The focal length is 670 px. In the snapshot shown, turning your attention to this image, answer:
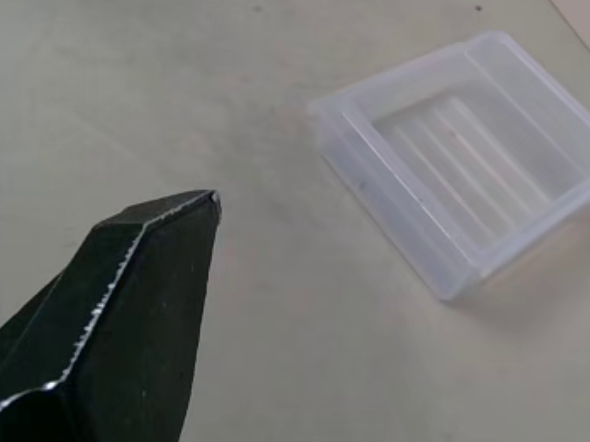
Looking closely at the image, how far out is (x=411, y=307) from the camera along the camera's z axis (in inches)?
10.75

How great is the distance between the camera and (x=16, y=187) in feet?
0.89

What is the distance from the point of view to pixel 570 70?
37.2 centimetres

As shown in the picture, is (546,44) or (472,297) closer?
(472,297)

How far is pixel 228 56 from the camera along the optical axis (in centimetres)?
32.6

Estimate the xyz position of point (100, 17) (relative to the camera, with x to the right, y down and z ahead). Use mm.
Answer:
(-93, -98, 324)

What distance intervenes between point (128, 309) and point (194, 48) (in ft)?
0.89

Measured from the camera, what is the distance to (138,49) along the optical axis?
12.52 inches

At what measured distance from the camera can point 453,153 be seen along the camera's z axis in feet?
1.03

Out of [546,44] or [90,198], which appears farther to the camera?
[546,44]

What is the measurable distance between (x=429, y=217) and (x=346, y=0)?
0.502 ft

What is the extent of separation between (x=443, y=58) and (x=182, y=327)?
259mm

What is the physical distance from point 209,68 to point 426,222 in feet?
0.42

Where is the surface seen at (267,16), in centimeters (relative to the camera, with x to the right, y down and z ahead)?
(-1.5, -10.7, 34.4)

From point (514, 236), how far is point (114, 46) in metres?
0.20

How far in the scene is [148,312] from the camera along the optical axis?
0.08 metres

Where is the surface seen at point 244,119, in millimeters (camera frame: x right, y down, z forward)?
(-22, -47, 308)

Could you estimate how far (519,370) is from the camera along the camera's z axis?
0.863 ft

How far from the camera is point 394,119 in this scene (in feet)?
1.03

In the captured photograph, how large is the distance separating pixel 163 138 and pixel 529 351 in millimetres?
177
